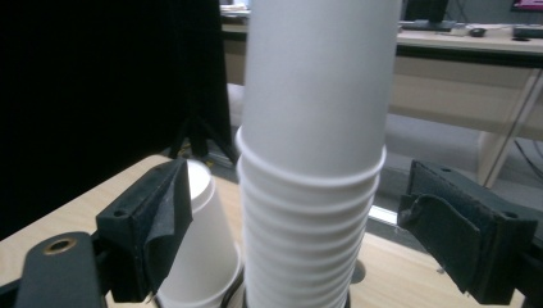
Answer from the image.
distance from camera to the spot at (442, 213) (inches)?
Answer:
3.0 inches
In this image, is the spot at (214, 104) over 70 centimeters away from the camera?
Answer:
Yes
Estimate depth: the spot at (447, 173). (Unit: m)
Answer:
0.083 meters
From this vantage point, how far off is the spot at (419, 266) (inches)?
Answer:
16.3 inches
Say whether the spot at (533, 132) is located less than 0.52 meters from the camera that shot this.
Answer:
No
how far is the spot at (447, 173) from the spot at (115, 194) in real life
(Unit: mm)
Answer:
638 millimeters
